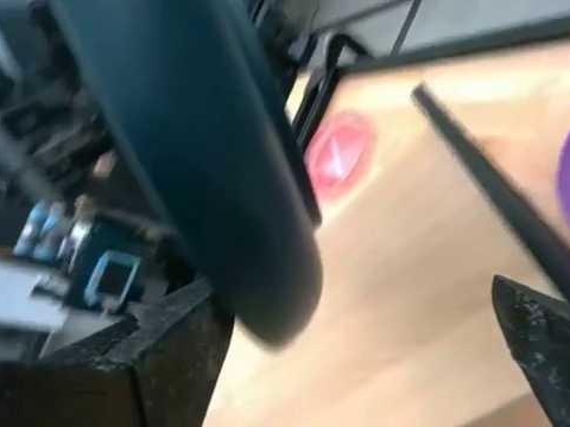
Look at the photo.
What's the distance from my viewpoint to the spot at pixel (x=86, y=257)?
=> 2423 mm
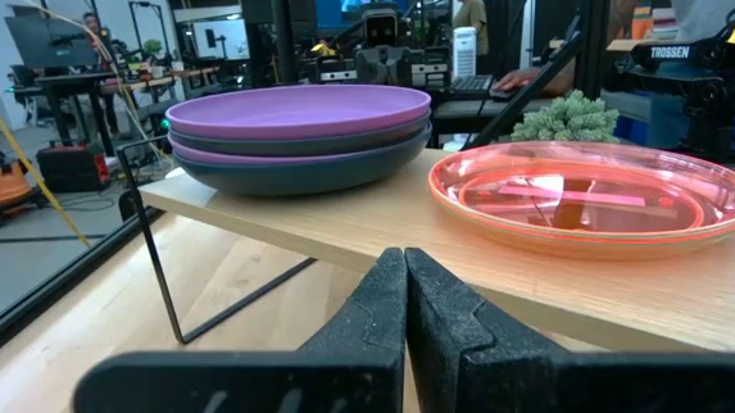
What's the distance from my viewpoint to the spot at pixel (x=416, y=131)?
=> 285 mm
